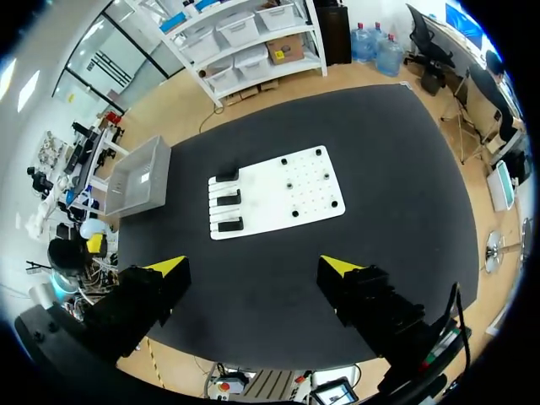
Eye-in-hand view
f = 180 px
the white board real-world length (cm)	29.4
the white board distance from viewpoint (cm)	36.0
